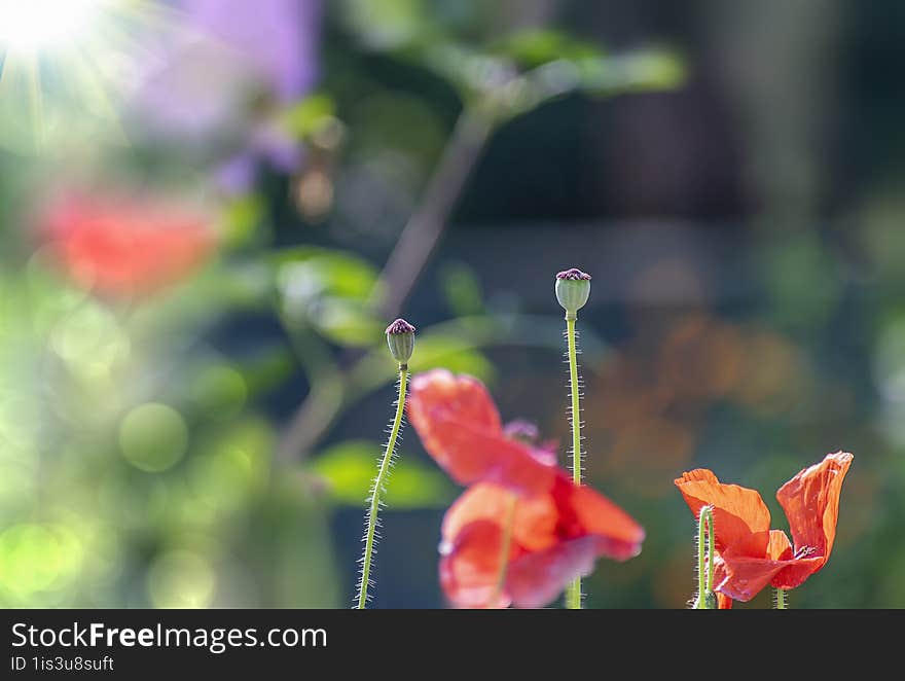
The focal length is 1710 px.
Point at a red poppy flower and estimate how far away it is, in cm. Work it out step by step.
Location: (508, 503)
Edges: (415, 378), (568, 581)
Span in pixels = √((568 − 415)² + (581 − 378)²) = 254 px
Actual span ≈ 6.6 cm
Distance from the camera = focal length × actual span / span in pixels = 1710 × 6.6 / 254 = 44.4 cm
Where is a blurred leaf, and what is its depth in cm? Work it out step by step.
Location: (363, 468)
Edges: (313, 461), (454, 494)
Span in pixels = √((454 − 313)² + (494 − 461)²) = 145 px
Actual span ≈ 6.5 cm
Distance from the camera = focal length × actual span / span in pixels = 1710 × 6.5 / 145 = 76.7 cm
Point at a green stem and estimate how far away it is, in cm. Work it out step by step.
Location: (576, 445)
Edges: (572, 318), (576, 608)
Span in pixels = √((576 − 572)² + (608 − 318)²) = 290 px
Actual span ≈ 7.6 cm
Distance from the camera = focal length × actual span / span in pixels = 1710 × 7.6 / 290 = 44.8 cm
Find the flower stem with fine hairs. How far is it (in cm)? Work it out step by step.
Location: (573, 301)
Edges: (573, 267), (576, 607)
Span in pixels = √((576 − 573)² + (607 − 267)²) = 340 px
Actual span ≈ 9.0 cm
Distance from the camera = focal length × actual span / span in pixels = 1710 × 9.0 / 340 = 45.3 cm
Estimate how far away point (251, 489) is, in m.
0.913
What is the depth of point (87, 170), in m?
0.947
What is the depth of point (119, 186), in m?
0.948
